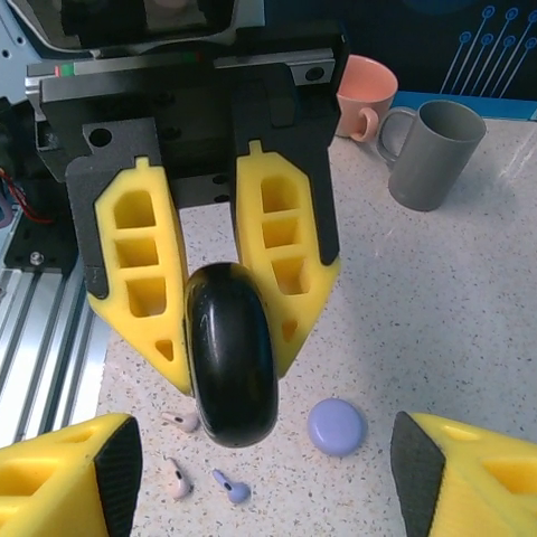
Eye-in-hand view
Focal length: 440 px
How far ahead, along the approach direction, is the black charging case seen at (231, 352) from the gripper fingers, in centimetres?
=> 1.2 centimetres
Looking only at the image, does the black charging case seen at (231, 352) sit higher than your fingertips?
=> yes
